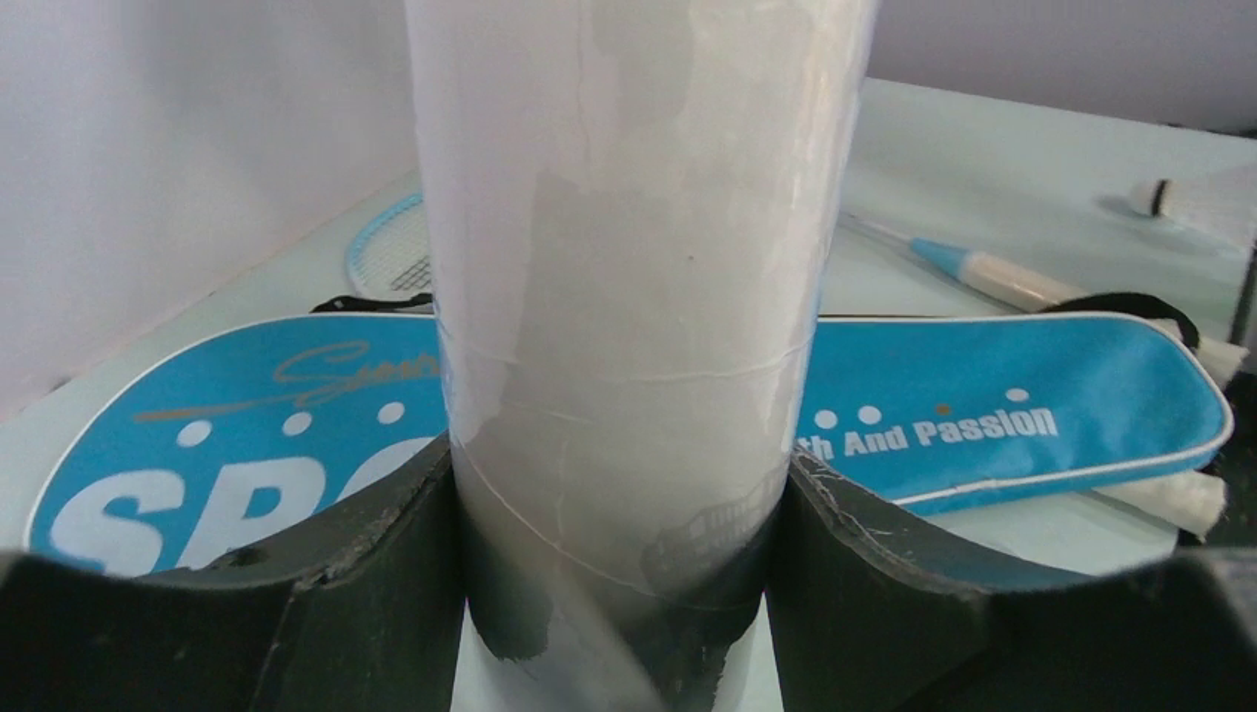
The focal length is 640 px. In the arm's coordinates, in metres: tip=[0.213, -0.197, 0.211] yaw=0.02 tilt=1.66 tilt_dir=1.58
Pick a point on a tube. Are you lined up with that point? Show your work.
Tube: pixel (635, 125)
Spot straight below the gripper: (686, 698)
Gap right in the picture ≈ 0.014 m (as if seen from straight overhead; perspective puts the point's pixel left of the landing spot)
Gap up in the picture ≈ -0.027 m (as if seen from straight overhead; perspective puts the point's pixel above the landing spot)
Picture right, in the arm's axes = (cos(yaw), sin(yaw)) = (cos(0.02), sin(0.02)) = (1.000, 0.020)
Picture up, in the arm's axes = (-sin(yaw), cos(yaw)) = (-0.020, 1.000)
Move = gap right * picture right + gap up * picture up = 0.014 * (1.000, 0.020) + (-0.027) * (-0.020, 1.000) = (0.015, -0.027) m
New position = tip + move = (0.213, -0.197) + (0.015, -0.027) = (0.228, -0.224) m
Length of the move = sqrt(0.015^2 + (-0.027)^2) = 0.031 m
Lined up (within 0.02 m)? 0.031 >= 0.02, so no
